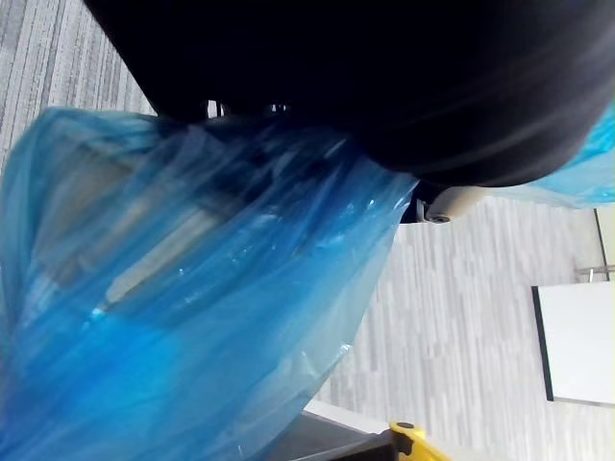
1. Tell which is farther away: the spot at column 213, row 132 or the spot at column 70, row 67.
the spot at column 70, row 67
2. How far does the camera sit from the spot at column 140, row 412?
6.8 cm
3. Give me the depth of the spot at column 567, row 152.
6.2 cm
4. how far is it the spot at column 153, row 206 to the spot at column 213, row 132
2.3 cm
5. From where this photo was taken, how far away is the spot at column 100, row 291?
6.6 cm
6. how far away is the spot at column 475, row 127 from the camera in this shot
5.4 cm
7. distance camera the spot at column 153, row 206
6.8 cm
